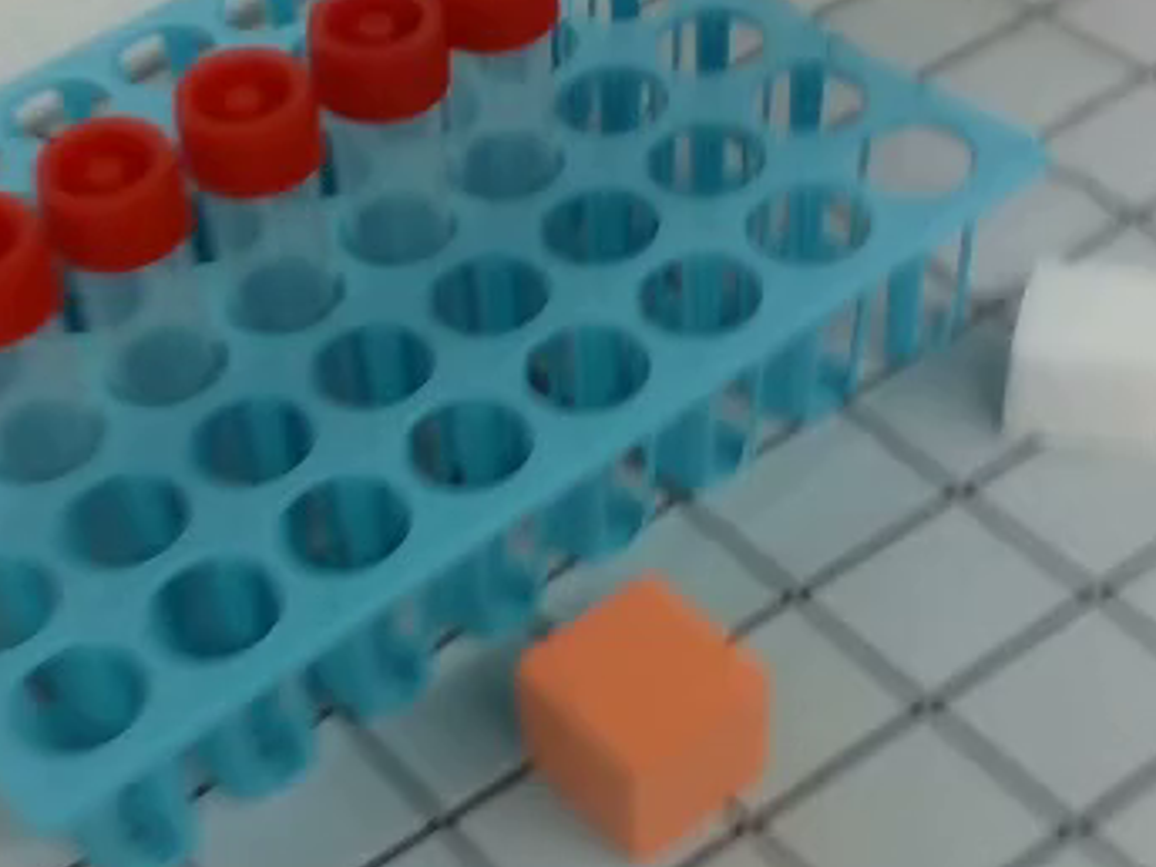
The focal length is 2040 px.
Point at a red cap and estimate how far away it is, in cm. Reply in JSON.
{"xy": [381, 58], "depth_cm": 41.7}
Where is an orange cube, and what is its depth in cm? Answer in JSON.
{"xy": [640, 704], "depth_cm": 39.0}
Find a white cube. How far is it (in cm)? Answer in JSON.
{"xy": [1097, 341], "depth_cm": 45.3}
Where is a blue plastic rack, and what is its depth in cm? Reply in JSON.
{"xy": [253, 552], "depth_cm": 40.7}
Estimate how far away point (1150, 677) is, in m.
0.42
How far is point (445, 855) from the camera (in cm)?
41.5
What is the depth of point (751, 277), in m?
0.45
